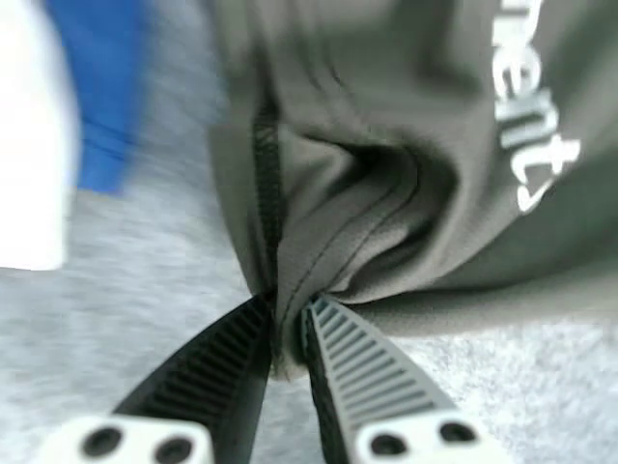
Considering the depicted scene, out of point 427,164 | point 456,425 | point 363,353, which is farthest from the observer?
point 427,164

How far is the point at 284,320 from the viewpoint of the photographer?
0.408 ft

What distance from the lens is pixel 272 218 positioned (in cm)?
13.0

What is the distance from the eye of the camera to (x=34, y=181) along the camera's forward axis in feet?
0.404

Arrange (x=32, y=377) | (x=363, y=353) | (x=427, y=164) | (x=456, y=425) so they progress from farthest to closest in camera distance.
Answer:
(x=32, y=377)
(x=427, y=164)
(x=363, y=353)
(x=456, y=425)

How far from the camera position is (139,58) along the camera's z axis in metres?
0.116

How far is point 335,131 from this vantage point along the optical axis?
12.2cm

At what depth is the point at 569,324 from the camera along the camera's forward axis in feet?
0.494

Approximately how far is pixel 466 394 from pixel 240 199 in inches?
4.30

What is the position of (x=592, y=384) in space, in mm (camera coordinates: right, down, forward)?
(106, 57, 159)

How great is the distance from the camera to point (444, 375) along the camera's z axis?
158 millimetres

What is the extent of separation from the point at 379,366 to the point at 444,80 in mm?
79

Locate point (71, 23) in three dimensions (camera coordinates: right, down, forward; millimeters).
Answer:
(-58, -51, 111)

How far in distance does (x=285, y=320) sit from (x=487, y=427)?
0.325ft

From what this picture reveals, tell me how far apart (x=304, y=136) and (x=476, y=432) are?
8.4 cm

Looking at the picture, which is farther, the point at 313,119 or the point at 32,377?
the point at 32,377

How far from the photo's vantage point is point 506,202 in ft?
0.429

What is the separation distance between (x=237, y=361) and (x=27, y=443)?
13.3 centimetres

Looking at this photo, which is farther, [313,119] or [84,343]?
[84,343]

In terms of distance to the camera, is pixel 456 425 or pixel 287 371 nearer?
pixel 456 425

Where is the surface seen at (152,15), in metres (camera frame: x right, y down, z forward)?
(-0.039, -0.054, 0.114)

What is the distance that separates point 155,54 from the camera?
0.119 meters

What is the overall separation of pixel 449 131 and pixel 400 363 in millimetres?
65
